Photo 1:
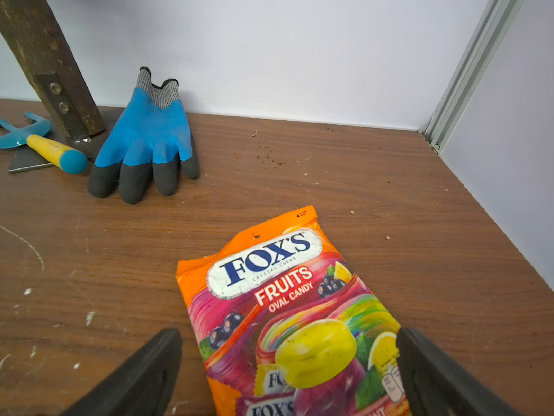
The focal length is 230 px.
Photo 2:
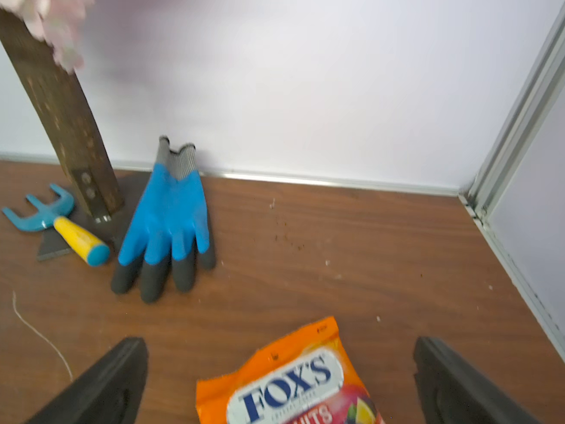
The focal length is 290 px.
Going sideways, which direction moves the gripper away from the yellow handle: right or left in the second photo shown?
right
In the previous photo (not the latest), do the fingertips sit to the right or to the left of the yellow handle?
right
